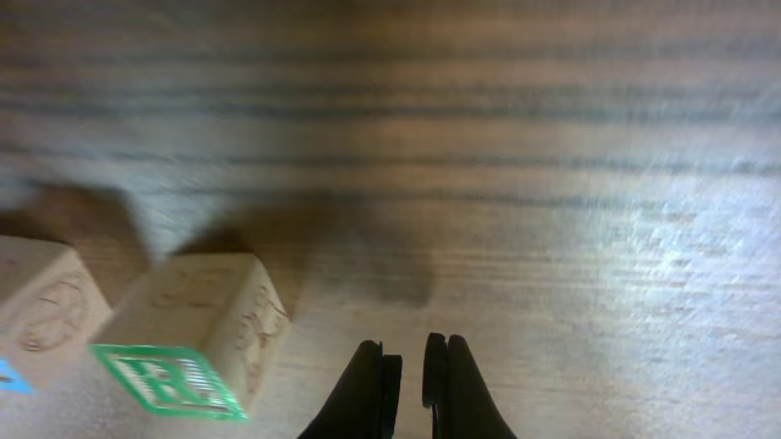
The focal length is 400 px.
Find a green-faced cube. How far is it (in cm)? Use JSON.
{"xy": [186, 345], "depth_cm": 8.4}
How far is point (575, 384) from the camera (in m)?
0.115
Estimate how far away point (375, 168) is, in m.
0.085
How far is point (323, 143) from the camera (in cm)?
8.3
